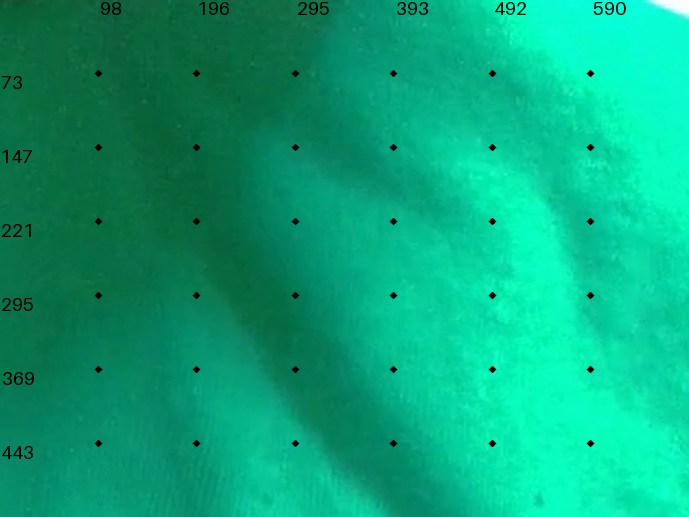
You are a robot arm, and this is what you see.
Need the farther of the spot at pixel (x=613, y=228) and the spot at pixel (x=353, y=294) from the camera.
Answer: the spot at pixel (x=613, y=228)
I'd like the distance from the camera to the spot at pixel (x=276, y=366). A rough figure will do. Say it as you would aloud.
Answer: ten centimetres
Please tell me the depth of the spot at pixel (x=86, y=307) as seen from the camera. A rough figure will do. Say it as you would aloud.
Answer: nine centimetres
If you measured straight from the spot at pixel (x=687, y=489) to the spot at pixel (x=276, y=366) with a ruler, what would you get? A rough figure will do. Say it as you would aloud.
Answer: seven centimetres
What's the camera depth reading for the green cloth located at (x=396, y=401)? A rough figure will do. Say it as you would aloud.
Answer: eleven centimetres
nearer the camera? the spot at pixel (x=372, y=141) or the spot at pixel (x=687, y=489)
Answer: the spot at pixel (x=372, y=141)
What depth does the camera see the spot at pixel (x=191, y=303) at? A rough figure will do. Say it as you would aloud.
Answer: ten centimetres
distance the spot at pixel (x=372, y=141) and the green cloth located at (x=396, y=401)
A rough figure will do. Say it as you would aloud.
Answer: three centimetres
